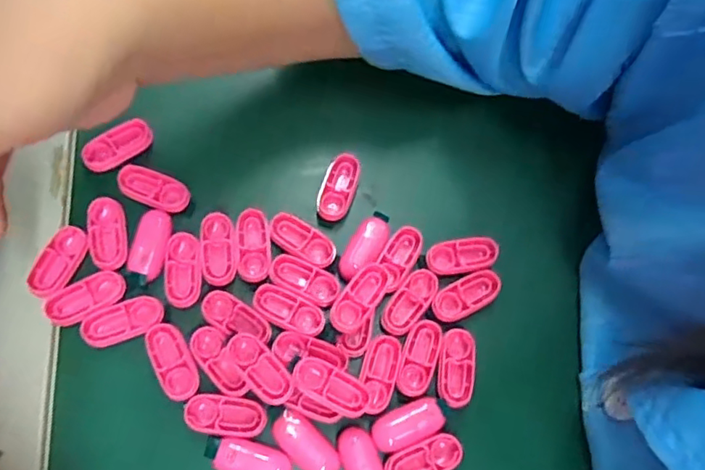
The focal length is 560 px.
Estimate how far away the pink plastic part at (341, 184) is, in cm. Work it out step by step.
Endpoints: (350, 153), (326, 224)
Physical size ≈ 3.7 cm
Size in the image = √((350 − 326)² + (224 − 153)²) = 75 px
Distance from the camera = focal length × physical size / size in the image = 560 × 3.7 / 75 = 27.6 cm
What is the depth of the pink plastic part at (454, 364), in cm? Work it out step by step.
Endpoints: (460, 328), (454, 409)
Physical size ≈ 3.7 cm
Size in the image = √((460 − 454)² + (409 − 328)²) = 81 px
Distance from the camera = focal length × physical size / size in the image = 560 × 3.7 / 81 = 25.6 cm
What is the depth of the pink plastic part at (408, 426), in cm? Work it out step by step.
Endpoints: (372, 440), (442, 410)
Physical size ≈ 3.3 cm
Size in the image = √((442 − 372)² + (440 − 410)²) = 76 px
Distance from the camera = focal length × physical size / size in the image = 560 × 3.3 / 76 = 24.3 cm
